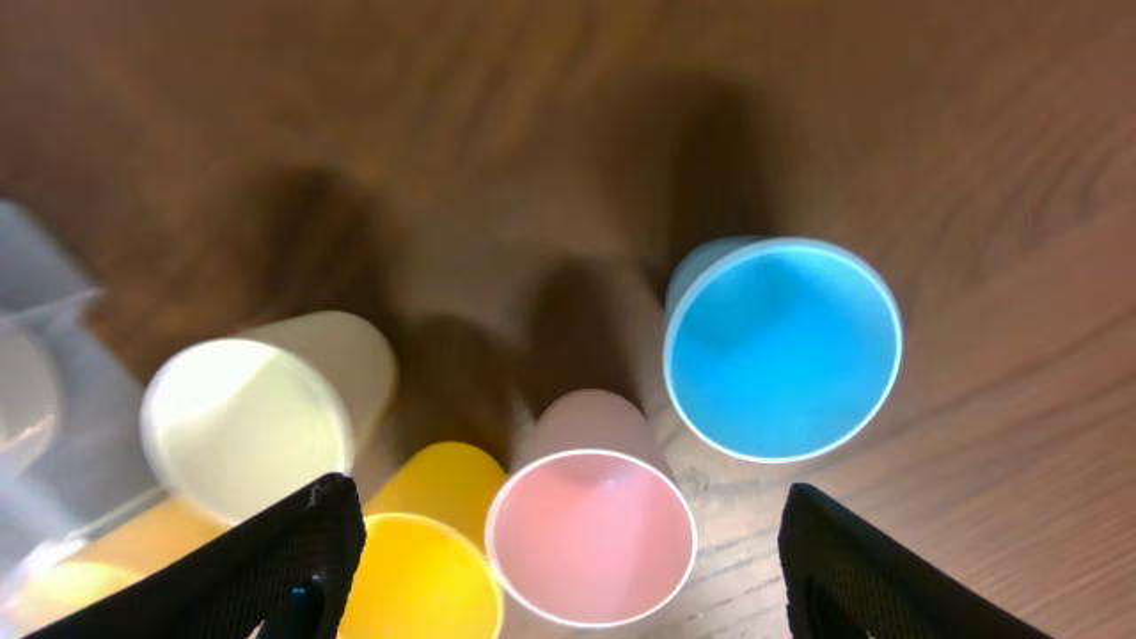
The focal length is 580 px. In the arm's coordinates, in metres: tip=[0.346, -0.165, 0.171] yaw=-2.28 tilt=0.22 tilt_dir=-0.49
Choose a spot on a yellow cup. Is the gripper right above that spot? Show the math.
Yellow cup: at (428, 595)
Spot straight below the gripper: (583, 307)
Gap right in the image ≈ -0.071 m
Gap up in the image ≈ -0.136 m
Image right, in the arm's axes = (cos(yaw), sin(yaw)) = (cos(-2.28), sin(-2.28)) = (-0.651, -0.759)
Image up, in the arm's axes = (-sin(yaw), cos(yaw)) = (0.759, -0.651)
Move = gap right × image right + gap up × image up = -0.071 × (-0.651, -0.759) + (-0.136) × (0.759, -0.651) = (-0.057, 0.142) m
Goal = tip + move = (0.346, -0.165) + (-0.057, 0.142) = (0.289, -0.023) m
Length of the move = √((-0.057)² + 0.142²) = 0.153 m
Lined up (within 0.02 m)? 0.153 ≥ 0.02, so no
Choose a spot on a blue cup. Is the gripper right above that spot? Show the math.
Blue cup: at (783, 347)
Spot straight below the gripper: (583, 307)
Gap right in the image ≈ 0.089 m
Gap up in the image ≈ -0.012 m
Image right, in the arm's axes = (cos(yaw), sin(yaw)) = (cos(-2.28), sin(-2.28)) = (-0.651, -0.759)
Image up, in the arm's axes = (-sin(yaw), cos(yaw)) = (0.759, -0.651)
Move = gap right × image right + gap up × image up = 0.089 × (-0.651, -0.759) + (-0.012) × (0.759, -0.651) = (-0.067, -0.060) m
Goal = tip + move = (0.346, -0.165) + (-0.067, -0.060) = (0.279, -0.225) m
Length of the move = √((-0.067)² + (-0.060)²) = 0.090 m
Lined up (within 0.02 m)? 0.090 ≥ 0.02, so no
